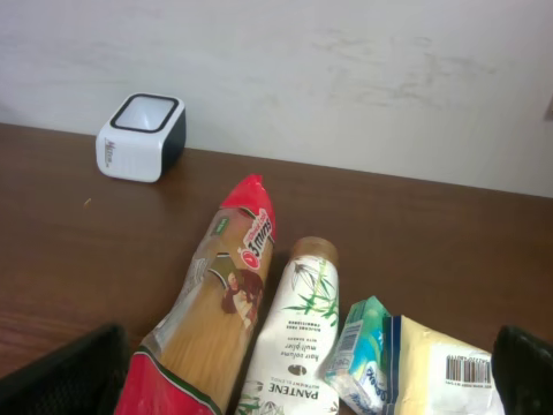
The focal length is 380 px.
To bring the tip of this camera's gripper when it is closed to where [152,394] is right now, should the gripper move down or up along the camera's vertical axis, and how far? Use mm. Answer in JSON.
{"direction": "down", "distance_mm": 58}

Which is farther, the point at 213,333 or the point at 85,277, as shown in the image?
the point at 85,277

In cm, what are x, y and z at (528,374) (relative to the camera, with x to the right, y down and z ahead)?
(5.5, 3.6, 7.6)

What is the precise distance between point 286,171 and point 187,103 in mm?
194

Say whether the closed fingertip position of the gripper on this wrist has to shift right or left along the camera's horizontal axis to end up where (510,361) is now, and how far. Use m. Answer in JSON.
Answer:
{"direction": "right", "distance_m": 0.047}

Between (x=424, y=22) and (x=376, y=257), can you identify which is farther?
(x=424, y=22)

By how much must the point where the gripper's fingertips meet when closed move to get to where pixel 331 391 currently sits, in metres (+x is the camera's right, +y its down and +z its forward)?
(0.028, 0.086, 0.147)

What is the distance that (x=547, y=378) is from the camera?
0.070 metres

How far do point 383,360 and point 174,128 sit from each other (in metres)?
0.427

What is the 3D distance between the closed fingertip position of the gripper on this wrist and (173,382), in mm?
142

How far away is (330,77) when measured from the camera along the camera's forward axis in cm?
56.0

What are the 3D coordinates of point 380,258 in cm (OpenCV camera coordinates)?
(11.8, 5.8, 41.4)

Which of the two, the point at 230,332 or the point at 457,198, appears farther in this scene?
the point at 457,198

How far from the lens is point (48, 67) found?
620 millimetres

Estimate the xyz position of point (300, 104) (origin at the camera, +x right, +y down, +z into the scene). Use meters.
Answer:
(0.038, -0.162, 0.587)

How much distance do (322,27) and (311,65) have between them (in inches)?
2.13

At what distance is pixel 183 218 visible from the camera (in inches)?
17.97

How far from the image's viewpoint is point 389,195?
55.2 cm

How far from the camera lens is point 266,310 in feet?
1.111

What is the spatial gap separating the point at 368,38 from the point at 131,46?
35.5 cm

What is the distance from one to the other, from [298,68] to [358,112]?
114 mm

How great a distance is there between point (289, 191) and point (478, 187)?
1.087ft

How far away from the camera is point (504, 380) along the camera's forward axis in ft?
0.281

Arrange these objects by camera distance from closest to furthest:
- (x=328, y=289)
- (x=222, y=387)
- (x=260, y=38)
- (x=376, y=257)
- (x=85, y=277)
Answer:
(x=222, y=387) → (x=328, y=289) → (x=85, y=277) → (x=376, y=257) → (x=260, y=38)

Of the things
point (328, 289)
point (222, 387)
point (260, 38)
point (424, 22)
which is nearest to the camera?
point (222, 387)

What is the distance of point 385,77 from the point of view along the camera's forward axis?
21.51 inches

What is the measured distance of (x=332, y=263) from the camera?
0.333 metres
